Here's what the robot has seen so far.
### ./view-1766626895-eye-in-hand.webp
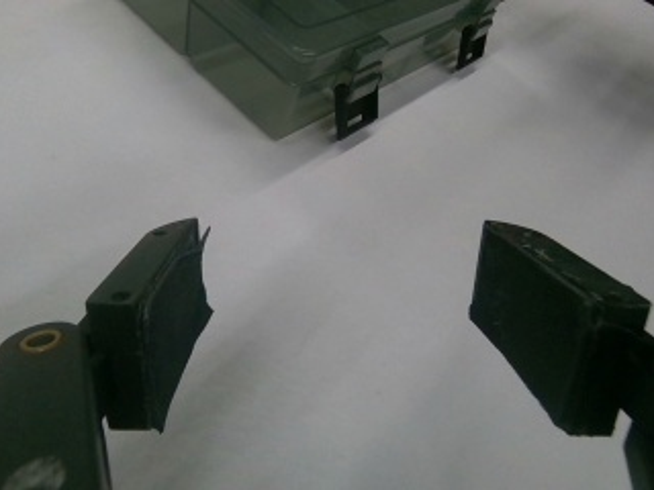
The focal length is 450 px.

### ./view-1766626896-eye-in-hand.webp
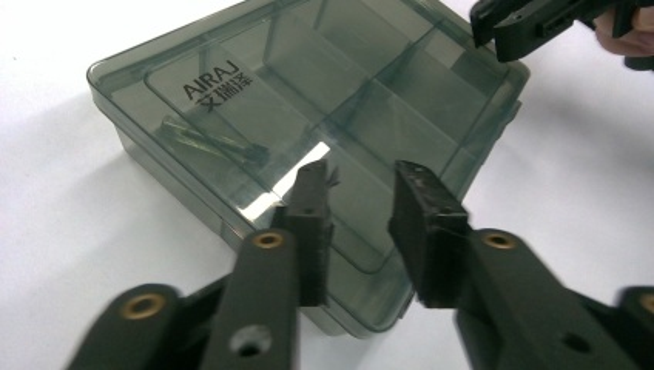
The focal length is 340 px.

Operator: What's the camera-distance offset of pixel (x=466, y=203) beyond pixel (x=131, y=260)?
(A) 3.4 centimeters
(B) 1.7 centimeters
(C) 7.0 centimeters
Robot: (C)
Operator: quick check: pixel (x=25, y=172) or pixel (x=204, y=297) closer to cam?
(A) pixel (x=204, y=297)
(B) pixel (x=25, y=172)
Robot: (A)
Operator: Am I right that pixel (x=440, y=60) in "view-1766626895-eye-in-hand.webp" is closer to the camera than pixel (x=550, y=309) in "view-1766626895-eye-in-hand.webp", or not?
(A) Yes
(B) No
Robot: (B)
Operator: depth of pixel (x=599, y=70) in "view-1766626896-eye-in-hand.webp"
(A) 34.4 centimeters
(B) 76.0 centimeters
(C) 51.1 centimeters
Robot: (A)
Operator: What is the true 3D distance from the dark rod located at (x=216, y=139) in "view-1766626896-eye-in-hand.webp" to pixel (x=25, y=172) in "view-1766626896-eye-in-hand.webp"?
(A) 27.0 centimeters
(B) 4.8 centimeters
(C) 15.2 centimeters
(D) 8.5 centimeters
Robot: (D)
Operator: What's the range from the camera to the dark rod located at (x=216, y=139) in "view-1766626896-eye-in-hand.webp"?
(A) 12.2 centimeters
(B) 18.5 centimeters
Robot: (A)
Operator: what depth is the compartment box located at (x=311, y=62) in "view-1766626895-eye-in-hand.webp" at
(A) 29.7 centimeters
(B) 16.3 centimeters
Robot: (B)
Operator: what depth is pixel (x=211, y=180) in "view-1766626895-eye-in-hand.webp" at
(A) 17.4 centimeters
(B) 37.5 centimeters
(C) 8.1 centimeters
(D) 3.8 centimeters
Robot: (A)
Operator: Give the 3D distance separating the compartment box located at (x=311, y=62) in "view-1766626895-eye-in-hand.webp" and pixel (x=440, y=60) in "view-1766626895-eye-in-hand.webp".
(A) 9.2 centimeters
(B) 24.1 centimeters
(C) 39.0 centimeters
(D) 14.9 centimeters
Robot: (D)
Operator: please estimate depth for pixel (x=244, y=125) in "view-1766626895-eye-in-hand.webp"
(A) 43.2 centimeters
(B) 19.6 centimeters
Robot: (B)
